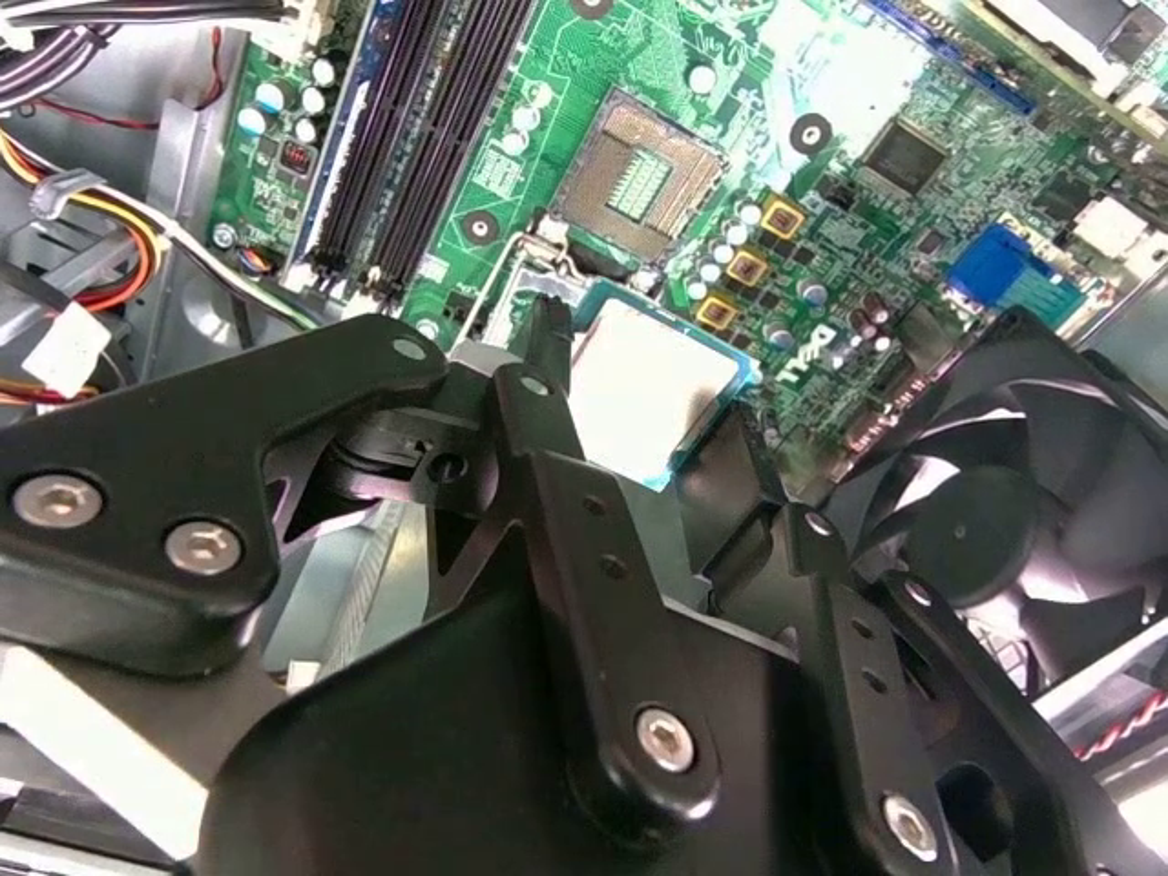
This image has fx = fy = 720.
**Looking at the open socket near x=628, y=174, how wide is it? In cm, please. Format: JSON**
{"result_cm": 4.0}

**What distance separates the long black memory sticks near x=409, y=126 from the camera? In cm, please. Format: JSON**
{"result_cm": 21.6}

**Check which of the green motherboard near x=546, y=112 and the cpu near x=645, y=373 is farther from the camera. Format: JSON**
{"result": "green motherboard"}

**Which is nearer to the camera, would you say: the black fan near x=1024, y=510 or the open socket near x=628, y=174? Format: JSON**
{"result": "black fan"}

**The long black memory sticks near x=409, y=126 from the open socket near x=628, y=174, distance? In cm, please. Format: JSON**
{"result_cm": 6.8}

